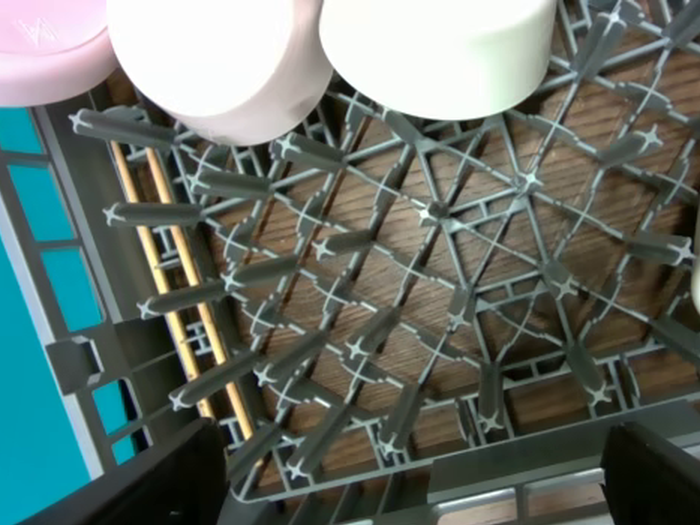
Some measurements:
How far is the grey rack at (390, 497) from my fingertips? Answer in a sentence.
Answer: The Euclidean distance from the gripper fingertips to the grey rack is 23.6 cm.
